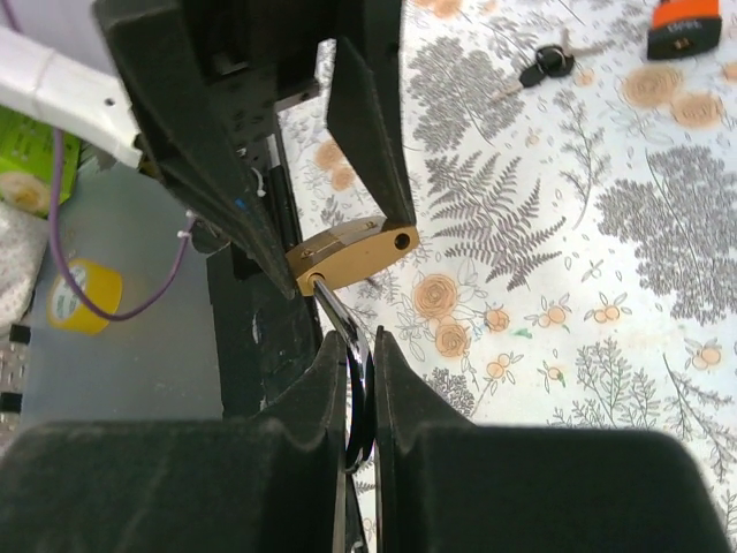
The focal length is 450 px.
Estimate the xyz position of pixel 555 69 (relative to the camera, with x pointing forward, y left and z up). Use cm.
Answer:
(39.1, -16.3, 18.5)

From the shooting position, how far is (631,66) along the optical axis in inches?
14.39

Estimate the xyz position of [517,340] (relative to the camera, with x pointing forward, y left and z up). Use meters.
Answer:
(0.341, -0.112, -0.044)

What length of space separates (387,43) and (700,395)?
276 mm

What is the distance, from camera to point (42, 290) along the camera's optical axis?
28.53 inches

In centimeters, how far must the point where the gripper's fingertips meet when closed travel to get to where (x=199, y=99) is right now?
9.7

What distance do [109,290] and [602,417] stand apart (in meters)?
0.591

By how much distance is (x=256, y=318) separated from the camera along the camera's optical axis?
1.563ft

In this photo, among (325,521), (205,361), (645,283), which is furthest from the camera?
(205,361)

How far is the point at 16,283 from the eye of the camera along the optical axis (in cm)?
70.7

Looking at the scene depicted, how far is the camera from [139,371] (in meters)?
0.543

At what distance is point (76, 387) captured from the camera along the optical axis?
0.595 metres

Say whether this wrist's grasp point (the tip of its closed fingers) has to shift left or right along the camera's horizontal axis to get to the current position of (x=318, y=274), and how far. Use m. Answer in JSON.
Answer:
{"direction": "left", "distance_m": 0.020}

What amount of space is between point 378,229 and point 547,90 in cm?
28.8

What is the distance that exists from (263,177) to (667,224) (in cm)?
40.6

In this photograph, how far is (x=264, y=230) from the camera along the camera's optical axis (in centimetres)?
18.0

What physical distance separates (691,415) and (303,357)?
30.4 centimetres

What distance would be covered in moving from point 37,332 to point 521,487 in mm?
844

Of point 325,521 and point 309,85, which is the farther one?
point 309,85

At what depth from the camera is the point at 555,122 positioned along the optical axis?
1.253 ft

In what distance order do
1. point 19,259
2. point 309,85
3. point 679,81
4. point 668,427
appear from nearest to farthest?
point 309,85 → point 668,427 → point 679,81 → point 19,259

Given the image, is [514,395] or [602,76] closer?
[514,395]

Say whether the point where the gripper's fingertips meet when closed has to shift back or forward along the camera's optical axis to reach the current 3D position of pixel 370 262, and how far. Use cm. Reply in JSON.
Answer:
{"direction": "forward", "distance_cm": 4.6}

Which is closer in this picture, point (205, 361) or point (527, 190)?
point (527, 190)

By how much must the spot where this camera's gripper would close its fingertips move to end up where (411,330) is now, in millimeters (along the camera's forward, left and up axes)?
(236, -38, -22)

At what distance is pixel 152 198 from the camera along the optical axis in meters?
0.652

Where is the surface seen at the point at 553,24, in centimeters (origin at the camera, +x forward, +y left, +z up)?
(41.4, -17.0, 23.7)
